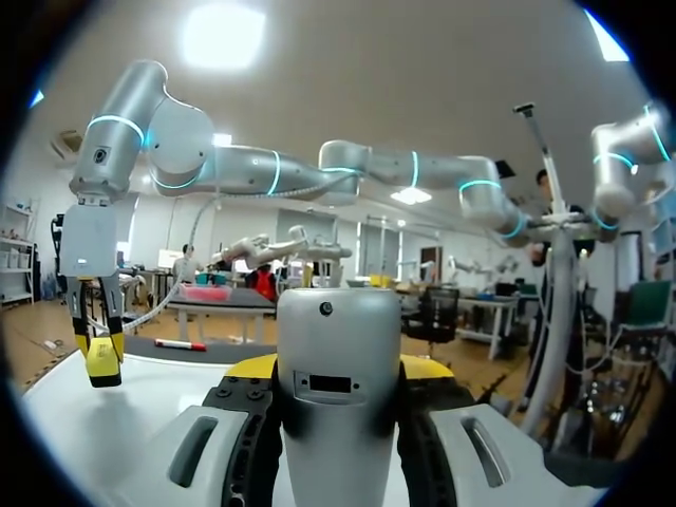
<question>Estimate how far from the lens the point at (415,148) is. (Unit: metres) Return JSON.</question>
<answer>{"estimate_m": 2.570}</answer>
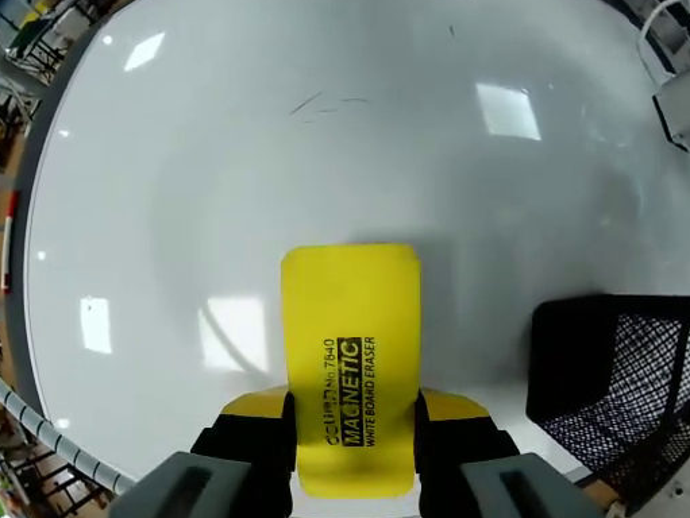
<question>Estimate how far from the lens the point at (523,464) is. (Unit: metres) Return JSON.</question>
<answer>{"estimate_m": 0.045}</answer>
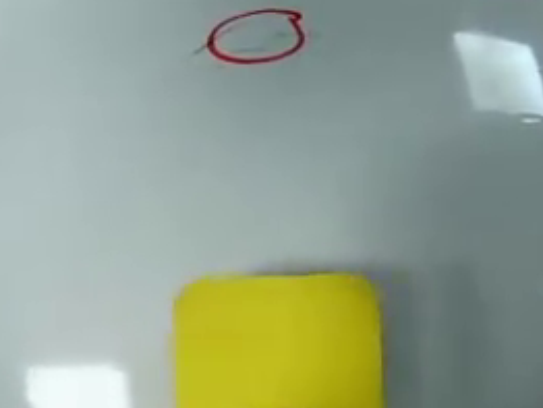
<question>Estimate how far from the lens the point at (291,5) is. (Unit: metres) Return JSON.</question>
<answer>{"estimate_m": 0.159}</answer>
